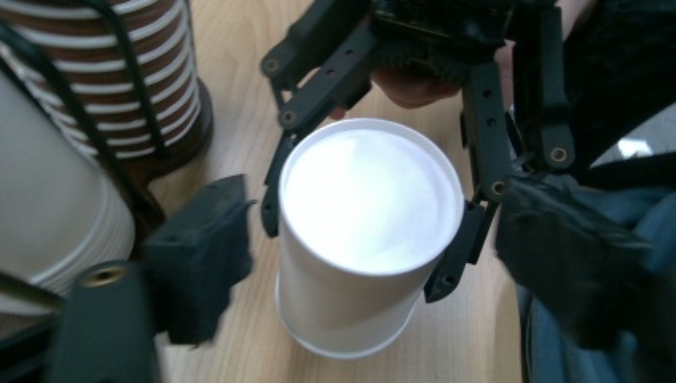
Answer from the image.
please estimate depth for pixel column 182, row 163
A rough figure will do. Approx. 0.24 m.
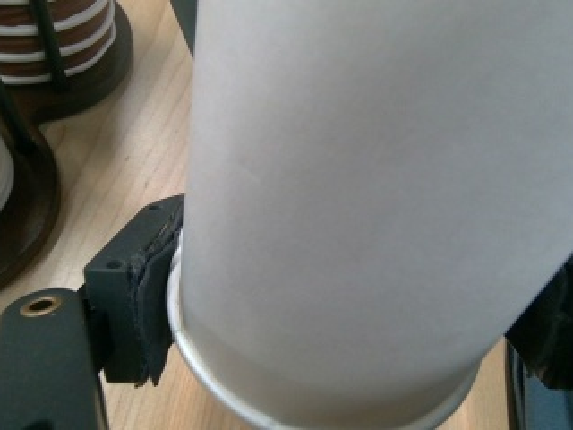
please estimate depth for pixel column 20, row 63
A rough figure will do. Approx. 0.17 m.
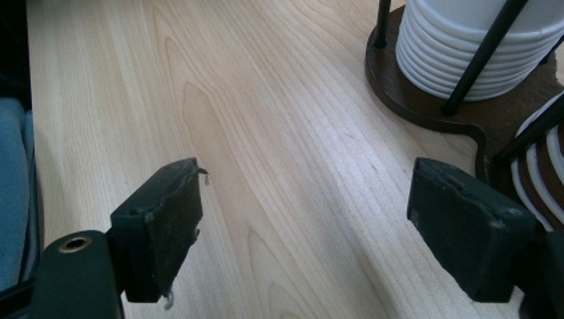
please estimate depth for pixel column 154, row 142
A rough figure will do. Approx. 0.20 m.
